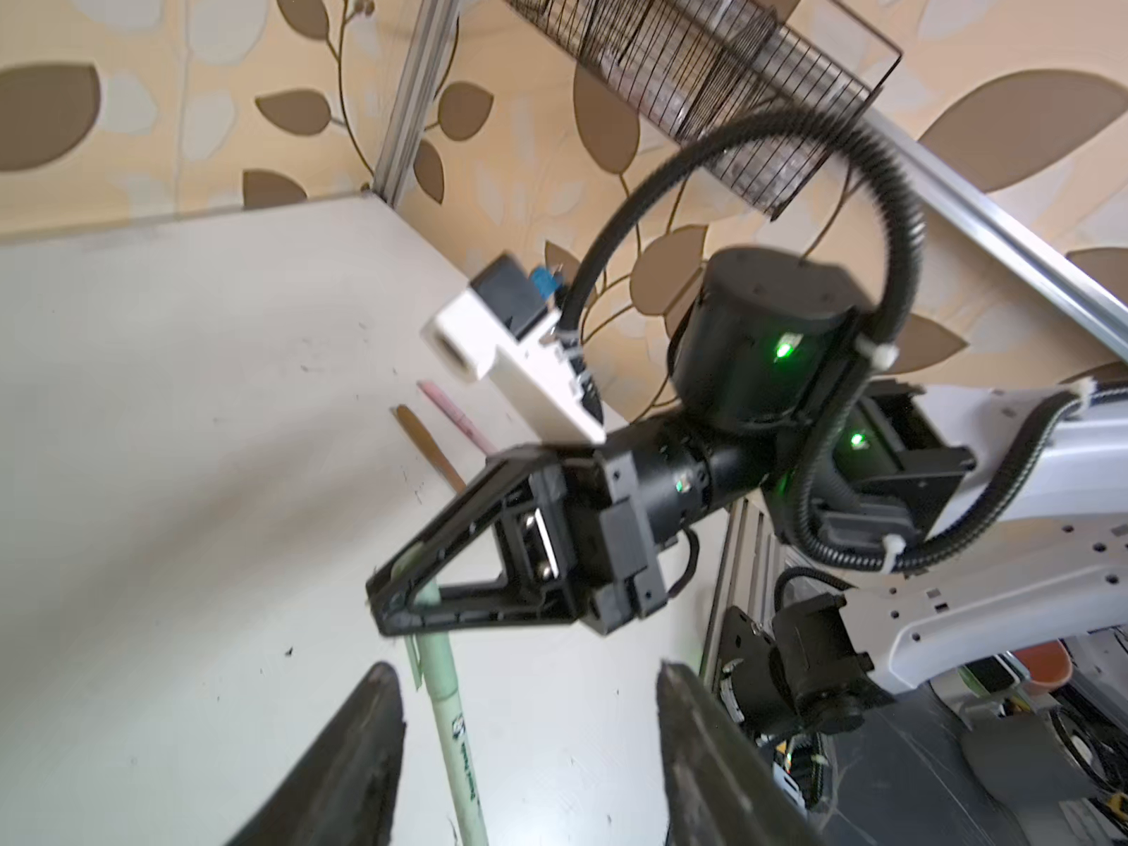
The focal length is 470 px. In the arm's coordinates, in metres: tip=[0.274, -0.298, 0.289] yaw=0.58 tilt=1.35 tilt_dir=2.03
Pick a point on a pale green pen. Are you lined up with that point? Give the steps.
Pale green pen: at (428, 647)
Where the gripper would land if lowered vertically: below the picture
Offset right in the picture ≈ 0.005 m
Offset up in the picture ≈ 0.049 m
Picture right, in the arm's axes = (cos(yaw), sin(yaw)) = (cos(0.58), sin(0.58)) = (0.836, 0.548)
Picture up, in the arm's axes = (-sin(yaw), cos(yaw)) = (-0.548, 0.836)
Move = offset right × picture right + offset up × picture up = 0.005 × (0.836, 0.548) + 0.049 × (-0.548, 0.836) = (-0.023, 0.044) m
New position = tip + move = (0.274, -0.298) + (-0.023, 0.044) = (0.251, -0.254) m
Distance to move = √((-0.023)² + 0.044²) = 0.050 m
Lined up (within 0.02 m)? 0.050 ≥ 0.02, so no
